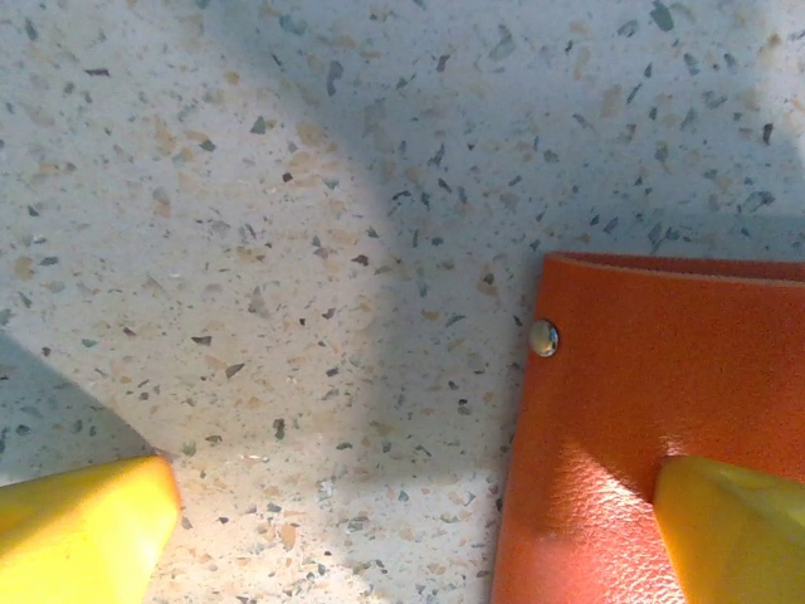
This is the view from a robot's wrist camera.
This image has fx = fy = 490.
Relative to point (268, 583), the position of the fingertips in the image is higher.
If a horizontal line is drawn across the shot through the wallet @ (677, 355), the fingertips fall below it.
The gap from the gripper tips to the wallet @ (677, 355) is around 53 mm.
